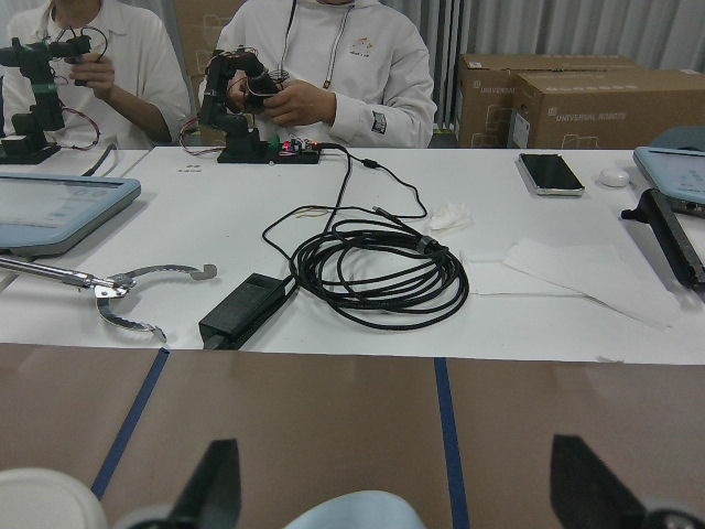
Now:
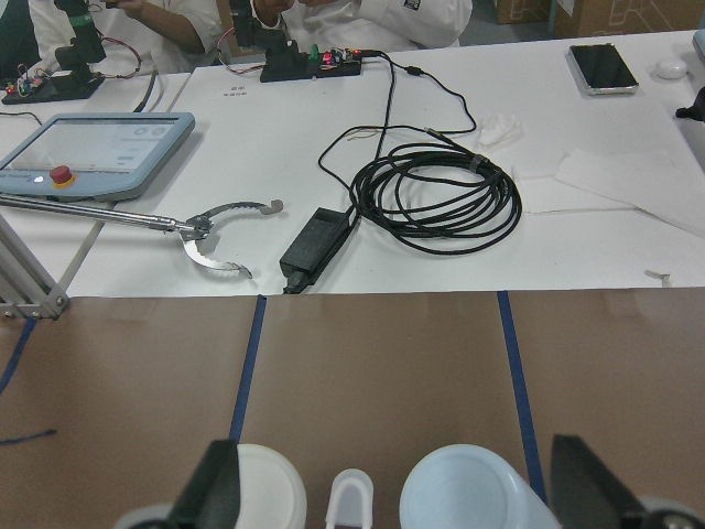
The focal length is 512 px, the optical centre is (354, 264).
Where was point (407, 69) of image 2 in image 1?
[363, 162]
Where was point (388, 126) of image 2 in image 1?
[339, 207]
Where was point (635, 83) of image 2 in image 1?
[581, 186]
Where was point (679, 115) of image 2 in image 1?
[624, 216]
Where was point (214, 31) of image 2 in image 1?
[182, 122]
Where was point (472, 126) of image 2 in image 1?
[422, 213]
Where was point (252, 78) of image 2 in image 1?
[210, 159]
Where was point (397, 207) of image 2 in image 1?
[338, 279]
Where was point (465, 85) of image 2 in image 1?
[417, 179]
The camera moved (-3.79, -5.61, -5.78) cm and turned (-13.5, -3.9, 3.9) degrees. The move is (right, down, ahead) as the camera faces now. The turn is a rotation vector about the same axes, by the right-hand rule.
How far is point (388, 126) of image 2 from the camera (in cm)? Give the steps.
Match in image 1: (339, 207)
Lens distortion: small
Corrected for the turn = (339, 207) rotated by (13.5, 3.9, -3.9) degrees = (366, 79)
Disparity in y = 79 - 126 = -47 px
Pixels from centre = 79 - 264 = -185 px
Depth = (focal length · move down - pixels from centre · move ahead) / disparity = (512 · (-5.61) - (-185) · (-5.78)) / (-47) = (-2872.32 - 1069.3) / (-47) = -3941.62 / (-47) = 83.9 cm
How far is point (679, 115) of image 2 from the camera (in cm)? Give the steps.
Match in image 1: (624, 216)
Lens distortion: small
Corrected for the turn = (624, 216) rotated by (13.5, 3.9, -3.9) degrees = (679, 63)
Disparity in y = 63 - 115 = -52 px
Pixels from centre = 63 - 264 = -201 px
Depth = (focal length · move down - pixels from centre · move ahead) / disparity = (512 · (-5.61) - (-201) · (-5.78)) / (-52) = (-2872.32 - 1161.78) / (-52) = -4034.1 / (-52) = 77.6 cm
